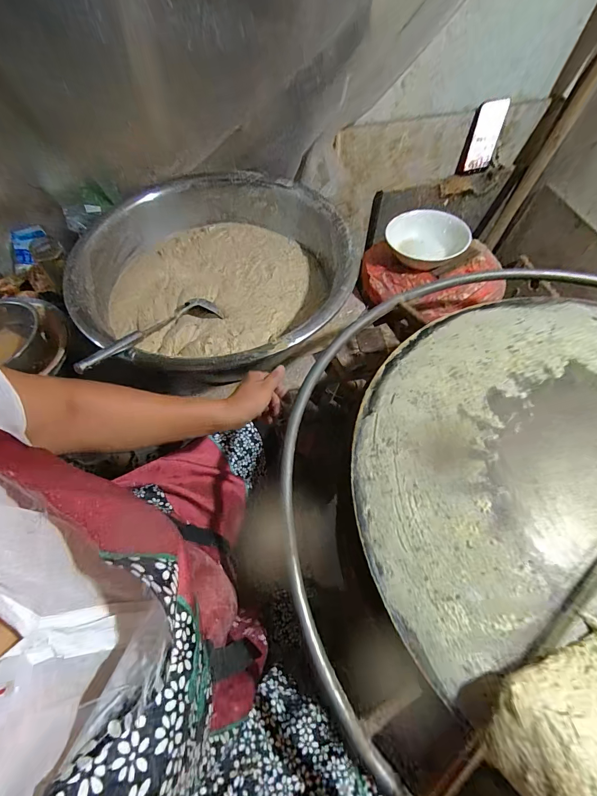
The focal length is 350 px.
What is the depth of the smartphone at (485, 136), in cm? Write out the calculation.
Edge pixels: (496, 99), (470, 175)
Actual size across the line of sight: about 20.9 cm
Apparent size = sqrt((496 - 470)^2 + (175 - 99)^2) = 80 px
Depth = focal length * actual size / apparent size = 350 * 20.9 / 80 = 91.4 cm
